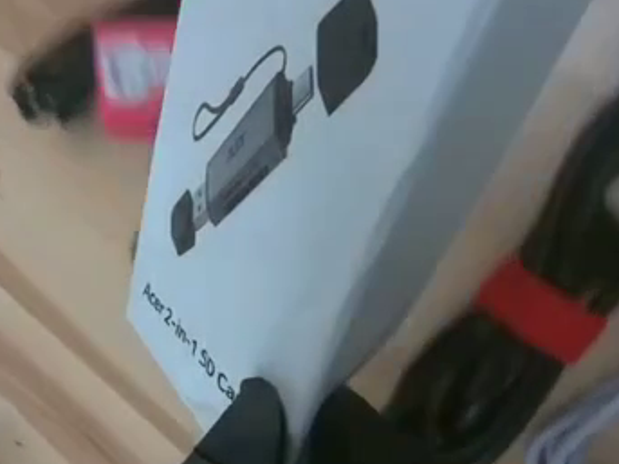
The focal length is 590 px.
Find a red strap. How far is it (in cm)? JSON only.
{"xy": [549, 320], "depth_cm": 15.0}
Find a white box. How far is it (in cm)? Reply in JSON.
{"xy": [289, 289], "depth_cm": 9.9}
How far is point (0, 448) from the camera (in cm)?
27.4
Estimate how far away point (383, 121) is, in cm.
8.0
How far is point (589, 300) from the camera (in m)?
0.149
